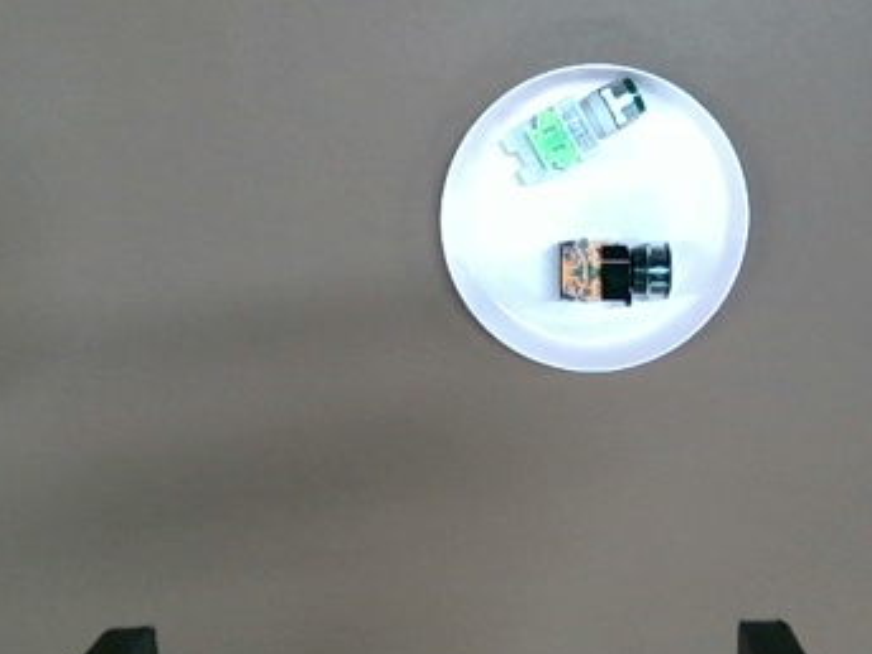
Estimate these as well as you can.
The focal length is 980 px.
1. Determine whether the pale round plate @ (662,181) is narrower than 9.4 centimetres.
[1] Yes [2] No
2
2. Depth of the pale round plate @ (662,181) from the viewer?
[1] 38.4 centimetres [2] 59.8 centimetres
2
